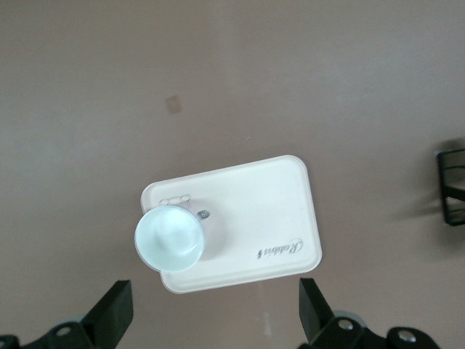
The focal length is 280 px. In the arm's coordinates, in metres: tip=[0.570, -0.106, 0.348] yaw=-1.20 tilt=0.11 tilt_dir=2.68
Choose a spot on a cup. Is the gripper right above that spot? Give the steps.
Cup: pixel (170, 236)
Spot straight below the gripper: (245, 180)
Gap right in the picture ≈ -0.139 m
Gap up in the picture ≈ -0.101 m
Picture right, in the arm's axes = (cos(yaw), sin(yaw)) = (cos(-1.20), sin(-1.20)) = (0.362, -0.932)
Picture up, in the arm's axes = (-sin(yaw), cos(yaw)) = (0.932, 0.362)
Move = gap right * picture right + gap up * picture up = -0.139 * (0.362, -0.932) + (-0.101) * (0.932, 0.362) = (-0.144, 0.093) m
Target = tip + move = (0.570, -0.106) + (-0.144, 0.093) = (0.426, -0.013) m
Length of the move = sqrt((-0.144)^2 + 0.093^2) = 0.171 m
Lined up (within 0.02 m)? 0.171 >= 0.02, so no
